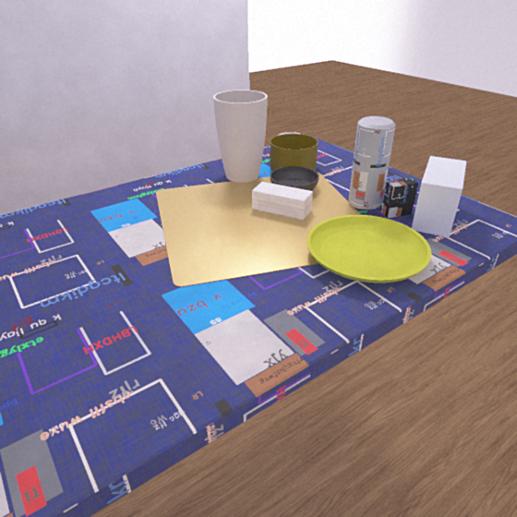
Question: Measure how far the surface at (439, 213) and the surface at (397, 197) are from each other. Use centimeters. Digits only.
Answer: 7

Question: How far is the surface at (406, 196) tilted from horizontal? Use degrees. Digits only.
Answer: 90

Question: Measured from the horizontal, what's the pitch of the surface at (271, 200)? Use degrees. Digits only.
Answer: 90

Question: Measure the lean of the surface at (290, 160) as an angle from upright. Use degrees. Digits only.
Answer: 1

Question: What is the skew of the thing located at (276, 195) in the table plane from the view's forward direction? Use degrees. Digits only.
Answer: 64

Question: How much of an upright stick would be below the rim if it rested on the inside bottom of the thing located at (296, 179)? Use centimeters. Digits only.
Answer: 2

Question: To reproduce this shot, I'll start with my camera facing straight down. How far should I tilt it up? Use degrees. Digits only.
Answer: 56

